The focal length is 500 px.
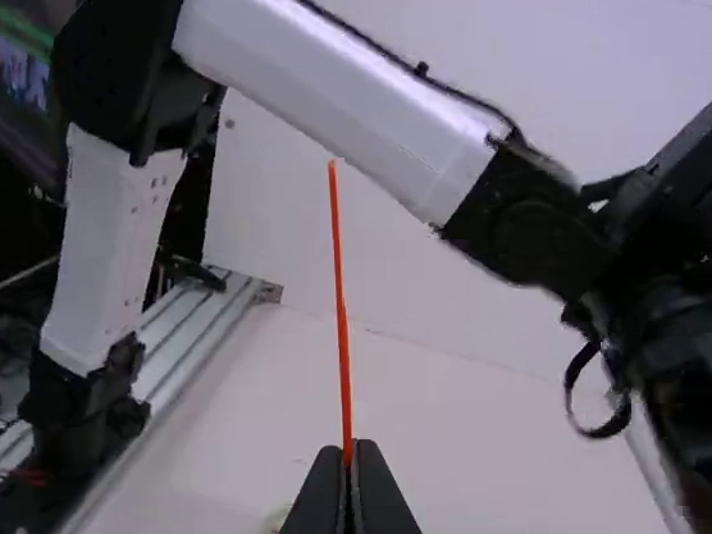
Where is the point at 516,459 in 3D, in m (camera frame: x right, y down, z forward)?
(0.224, 0.268, 0.692)

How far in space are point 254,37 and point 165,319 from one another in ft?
1.85

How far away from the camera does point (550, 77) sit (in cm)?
71.9

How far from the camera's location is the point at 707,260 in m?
0.23

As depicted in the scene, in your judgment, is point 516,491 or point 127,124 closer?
point 127,124

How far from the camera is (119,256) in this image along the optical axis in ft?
1.14

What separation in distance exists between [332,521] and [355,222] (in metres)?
0.79

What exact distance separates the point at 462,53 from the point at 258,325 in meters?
0.52

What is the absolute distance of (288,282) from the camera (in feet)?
2.96

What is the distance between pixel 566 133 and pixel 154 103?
629 mm

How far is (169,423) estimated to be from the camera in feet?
1.98

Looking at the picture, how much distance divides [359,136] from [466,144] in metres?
0.06

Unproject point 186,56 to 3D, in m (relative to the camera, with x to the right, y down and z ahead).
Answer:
(-0.093, -0.115, 0.275)

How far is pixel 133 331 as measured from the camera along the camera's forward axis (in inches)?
16.68

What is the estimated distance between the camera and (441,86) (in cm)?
26.9

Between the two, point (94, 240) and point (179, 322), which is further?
point (179, 322)

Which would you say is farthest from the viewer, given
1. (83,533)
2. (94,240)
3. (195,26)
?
(83,533)

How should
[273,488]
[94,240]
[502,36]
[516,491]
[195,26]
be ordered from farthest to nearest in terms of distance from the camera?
[502,36]
[516,491]
[273,488]
[94,240]
[195,26]

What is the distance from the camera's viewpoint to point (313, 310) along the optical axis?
918 mm

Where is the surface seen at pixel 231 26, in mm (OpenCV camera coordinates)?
(-64, -124, 260)

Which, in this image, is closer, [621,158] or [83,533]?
[83,533]

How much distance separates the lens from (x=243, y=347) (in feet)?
2.55

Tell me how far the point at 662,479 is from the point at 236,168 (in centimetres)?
81.1
